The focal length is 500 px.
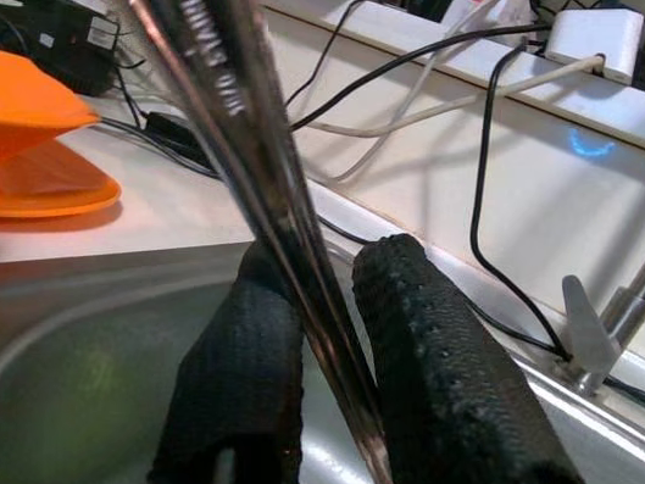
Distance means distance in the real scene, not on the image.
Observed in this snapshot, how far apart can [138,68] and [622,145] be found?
59.0 cm

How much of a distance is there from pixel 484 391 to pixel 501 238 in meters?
0.441

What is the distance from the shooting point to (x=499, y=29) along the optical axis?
0.443 metres

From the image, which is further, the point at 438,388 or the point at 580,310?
the point at 580,310

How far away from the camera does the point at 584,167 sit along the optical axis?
43.5 cm

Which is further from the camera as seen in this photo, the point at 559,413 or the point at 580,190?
the point at 580,190

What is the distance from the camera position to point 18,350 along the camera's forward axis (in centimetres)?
18.5

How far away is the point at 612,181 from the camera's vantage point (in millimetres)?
427

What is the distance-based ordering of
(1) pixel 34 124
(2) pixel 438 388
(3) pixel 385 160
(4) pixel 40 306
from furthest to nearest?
(3) pixel 385 160 → (1) pixel 34 124 → (4) pixel 40 306 → (2) pixel 438 388

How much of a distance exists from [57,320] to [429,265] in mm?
185

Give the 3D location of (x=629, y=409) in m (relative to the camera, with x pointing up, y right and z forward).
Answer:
(-0.134, 0.246, 0.402)

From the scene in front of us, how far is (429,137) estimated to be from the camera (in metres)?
0.502

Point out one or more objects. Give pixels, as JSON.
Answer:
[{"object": "metal utensil", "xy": [221, 68]}]

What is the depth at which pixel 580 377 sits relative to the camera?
387 millimetres

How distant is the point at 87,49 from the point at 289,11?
286 mm

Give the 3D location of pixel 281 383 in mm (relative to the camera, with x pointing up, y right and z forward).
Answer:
(-18, -5, 63)

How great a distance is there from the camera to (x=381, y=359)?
7.5cm

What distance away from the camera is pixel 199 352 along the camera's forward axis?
67 mm
